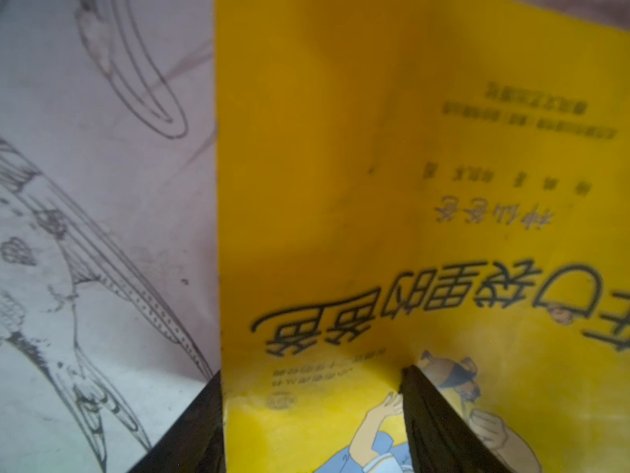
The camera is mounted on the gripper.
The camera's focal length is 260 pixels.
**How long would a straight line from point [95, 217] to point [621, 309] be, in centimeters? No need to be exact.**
16 centimeters

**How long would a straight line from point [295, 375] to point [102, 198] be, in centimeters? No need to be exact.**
7 centimeters

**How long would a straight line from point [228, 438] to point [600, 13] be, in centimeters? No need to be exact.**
15 centimeters

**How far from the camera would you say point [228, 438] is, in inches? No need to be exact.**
4 inches

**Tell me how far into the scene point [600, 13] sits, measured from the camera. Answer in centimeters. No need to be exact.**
6 centimeters

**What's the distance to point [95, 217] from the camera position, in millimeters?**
65 millimeters

